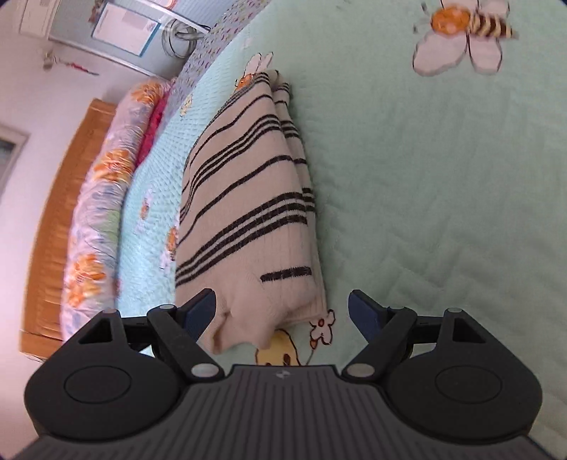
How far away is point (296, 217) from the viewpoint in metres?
0.197

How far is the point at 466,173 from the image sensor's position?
0.443 ft

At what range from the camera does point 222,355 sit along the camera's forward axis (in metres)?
0.279

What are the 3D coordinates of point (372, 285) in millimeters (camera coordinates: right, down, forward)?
(60, 37, 170)

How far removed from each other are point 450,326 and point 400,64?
0.225m

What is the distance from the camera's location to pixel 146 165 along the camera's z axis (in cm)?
96.0

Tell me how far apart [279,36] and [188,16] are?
2072mm

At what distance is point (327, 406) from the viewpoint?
4.7 centimetres

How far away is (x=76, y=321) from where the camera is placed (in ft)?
2.220

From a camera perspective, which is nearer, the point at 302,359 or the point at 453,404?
the point at 453,404

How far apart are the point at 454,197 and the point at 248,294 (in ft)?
0.540

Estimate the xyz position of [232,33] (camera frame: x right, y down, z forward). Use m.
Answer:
(-0.184, -0.685, 0.711)

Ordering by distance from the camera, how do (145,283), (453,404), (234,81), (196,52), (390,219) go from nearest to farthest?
(453,404) → (390,219) → (234,81) → (145,283) → (196,52)

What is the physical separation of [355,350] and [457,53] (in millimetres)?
249

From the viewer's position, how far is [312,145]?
25.3 cm

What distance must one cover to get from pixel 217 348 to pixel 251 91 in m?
0.293

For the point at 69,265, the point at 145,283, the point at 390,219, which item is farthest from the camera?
the point at 69,265

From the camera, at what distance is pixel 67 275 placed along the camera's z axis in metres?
0.802

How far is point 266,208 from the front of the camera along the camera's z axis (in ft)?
0.696

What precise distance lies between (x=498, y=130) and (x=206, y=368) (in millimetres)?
197

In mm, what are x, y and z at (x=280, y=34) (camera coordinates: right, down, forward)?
(-9, -373, 399)

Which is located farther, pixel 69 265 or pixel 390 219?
pixel 69 265

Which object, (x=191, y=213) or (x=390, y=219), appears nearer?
(x=390, y=219)
